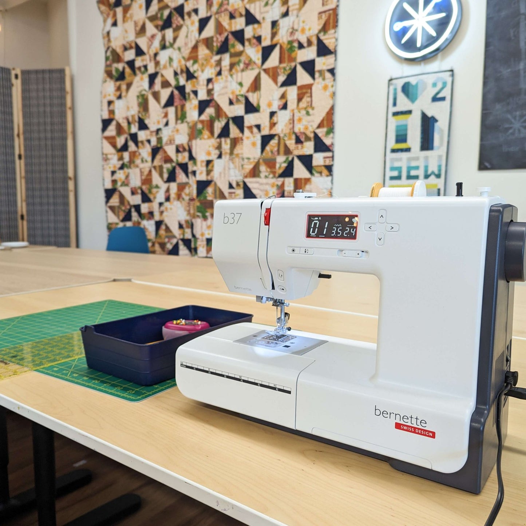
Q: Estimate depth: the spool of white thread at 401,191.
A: 0.869 metres.
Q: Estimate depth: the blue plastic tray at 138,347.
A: 0.993 metres.
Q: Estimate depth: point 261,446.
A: 0.853 metres.
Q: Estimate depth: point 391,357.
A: 0.834 metres.
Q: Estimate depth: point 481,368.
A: 0.793 metres.
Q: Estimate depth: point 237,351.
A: 0.930 metres.
